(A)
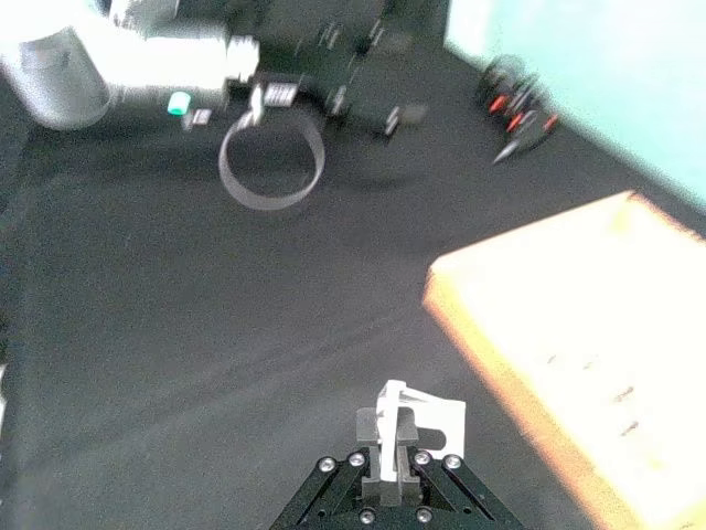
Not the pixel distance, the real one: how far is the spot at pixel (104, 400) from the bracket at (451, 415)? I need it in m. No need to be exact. ~0.22 meters
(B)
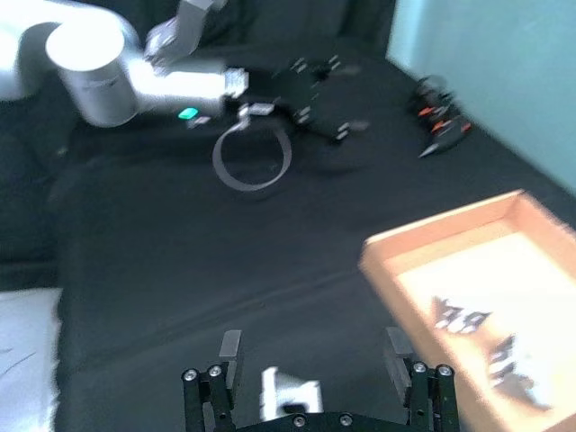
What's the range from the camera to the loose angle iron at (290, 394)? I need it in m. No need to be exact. ~0.26 meters
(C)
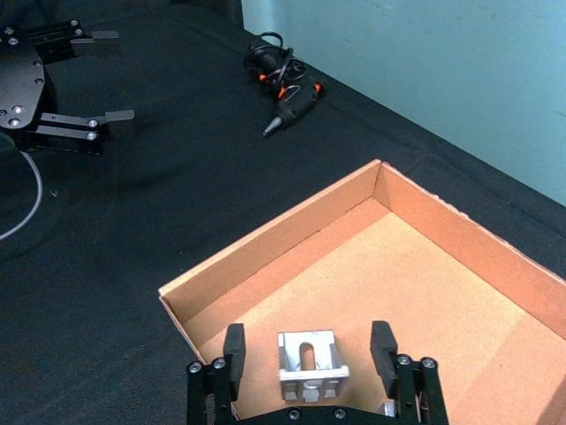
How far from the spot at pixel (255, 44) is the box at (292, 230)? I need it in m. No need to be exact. ~0.27 meters
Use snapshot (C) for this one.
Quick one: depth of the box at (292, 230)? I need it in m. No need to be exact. ~0.26 meters
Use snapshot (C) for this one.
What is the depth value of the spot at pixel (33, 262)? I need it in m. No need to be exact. ~0.26 meters
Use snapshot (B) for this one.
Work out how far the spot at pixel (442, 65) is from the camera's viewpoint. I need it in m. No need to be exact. ~0.95 meters
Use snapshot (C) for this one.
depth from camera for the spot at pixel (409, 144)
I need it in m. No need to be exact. ~0.37 meters
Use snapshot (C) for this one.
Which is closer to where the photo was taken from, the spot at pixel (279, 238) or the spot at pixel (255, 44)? the spot at pixel (279, 238)
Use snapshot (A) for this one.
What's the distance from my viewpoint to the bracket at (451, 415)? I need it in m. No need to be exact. ~0.15 meters
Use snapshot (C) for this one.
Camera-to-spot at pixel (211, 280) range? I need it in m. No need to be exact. ~0.23 meters
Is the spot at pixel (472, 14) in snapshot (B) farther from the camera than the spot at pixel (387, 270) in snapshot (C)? yes
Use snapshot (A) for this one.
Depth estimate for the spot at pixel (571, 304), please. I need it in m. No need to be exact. ~0.33 meters
